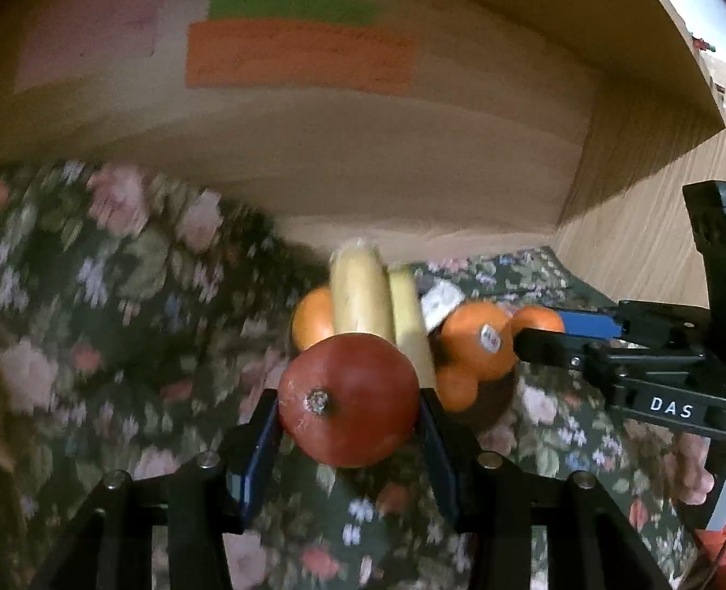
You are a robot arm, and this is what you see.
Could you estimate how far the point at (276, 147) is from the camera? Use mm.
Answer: 270 mm
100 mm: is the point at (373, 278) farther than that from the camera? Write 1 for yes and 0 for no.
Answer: 1
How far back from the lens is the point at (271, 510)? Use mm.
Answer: 154 mm
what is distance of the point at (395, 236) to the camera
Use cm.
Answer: 37.4 cm
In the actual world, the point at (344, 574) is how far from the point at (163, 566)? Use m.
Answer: 0.098 m
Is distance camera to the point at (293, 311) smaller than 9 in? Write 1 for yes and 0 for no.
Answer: 0
